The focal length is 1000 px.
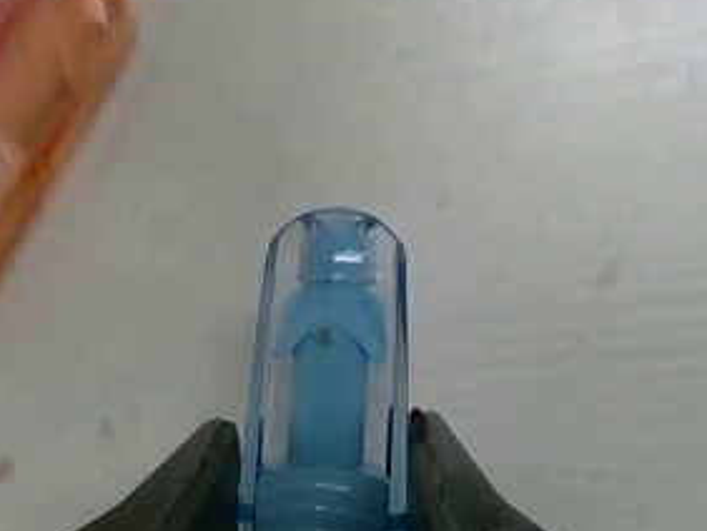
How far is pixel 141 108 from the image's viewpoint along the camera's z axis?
20.3 cm

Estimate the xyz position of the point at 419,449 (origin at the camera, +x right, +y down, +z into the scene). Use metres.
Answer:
(0.008, 0.024, 0.126)

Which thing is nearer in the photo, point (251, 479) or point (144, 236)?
point (251, 479)

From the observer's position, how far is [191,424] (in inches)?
7.90

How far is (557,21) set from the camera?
0.193 m

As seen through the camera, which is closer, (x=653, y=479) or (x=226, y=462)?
(x=226, y=462)

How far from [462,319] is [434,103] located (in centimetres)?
4.2

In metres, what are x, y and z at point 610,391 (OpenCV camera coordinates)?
(0.050, 0.024, 0.190)

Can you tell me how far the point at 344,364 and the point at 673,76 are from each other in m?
0.096

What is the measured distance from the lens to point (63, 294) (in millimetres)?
204

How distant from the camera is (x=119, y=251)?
20.3 centimetres

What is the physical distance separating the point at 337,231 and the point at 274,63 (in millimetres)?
72

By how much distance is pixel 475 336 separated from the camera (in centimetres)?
19.4

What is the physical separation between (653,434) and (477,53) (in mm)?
81

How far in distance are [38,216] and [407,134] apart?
0.078 m

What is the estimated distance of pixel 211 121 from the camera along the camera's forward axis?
20.1cm

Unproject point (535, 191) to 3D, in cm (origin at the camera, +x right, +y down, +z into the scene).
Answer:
(3.5, -1.4, 19.3)

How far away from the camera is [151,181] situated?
202 millimetres

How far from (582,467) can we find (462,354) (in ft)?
0.105

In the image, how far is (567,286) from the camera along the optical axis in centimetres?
19.2

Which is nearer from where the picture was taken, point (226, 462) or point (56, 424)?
point (226, 462)
